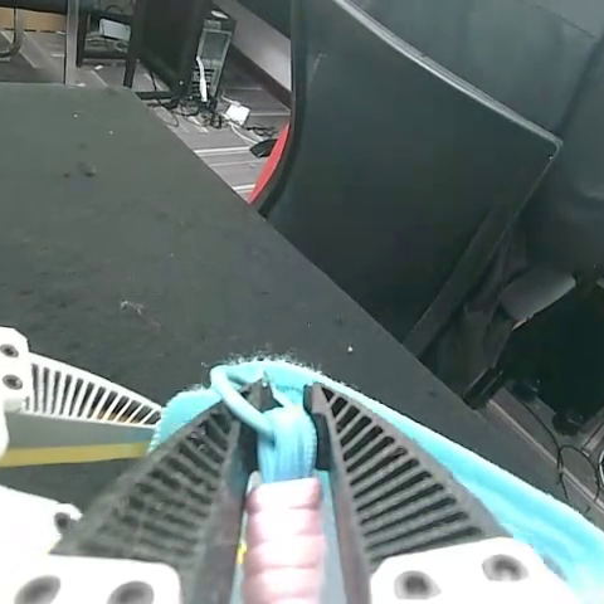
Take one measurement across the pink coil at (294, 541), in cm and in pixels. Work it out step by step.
Real size ≈ 1.4 cm
Opposite edges: (247, 541), (324, 541)
Size in pixels = 324 − 247 = 77 px
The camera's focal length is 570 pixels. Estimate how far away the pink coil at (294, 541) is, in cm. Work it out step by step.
Depth = focal length × real size / size in pixels = 570 × 1.4 / 77 = 10.4 cm
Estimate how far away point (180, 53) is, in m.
2.112
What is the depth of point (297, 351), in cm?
46.5
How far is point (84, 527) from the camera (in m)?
0.081
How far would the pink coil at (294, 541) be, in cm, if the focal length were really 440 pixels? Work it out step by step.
Depth = focal length × real size / size in pixels = 440 × 1.4 / 77 = 8.0 cm
